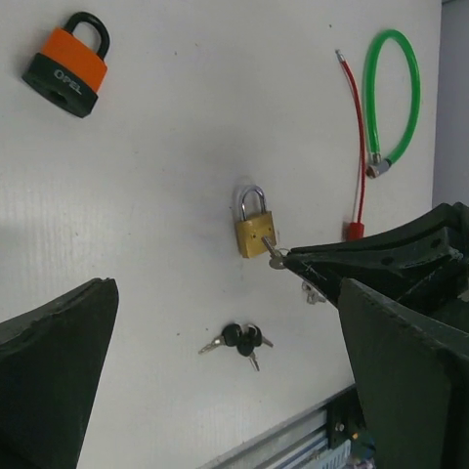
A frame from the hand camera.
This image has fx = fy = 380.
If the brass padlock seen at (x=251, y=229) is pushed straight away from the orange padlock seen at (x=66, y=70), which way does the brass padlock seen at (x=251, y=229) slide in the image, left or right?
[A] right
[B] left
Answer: A
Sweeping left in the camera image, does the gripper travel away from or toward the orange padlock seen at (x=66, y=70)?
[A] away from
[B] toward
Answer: B
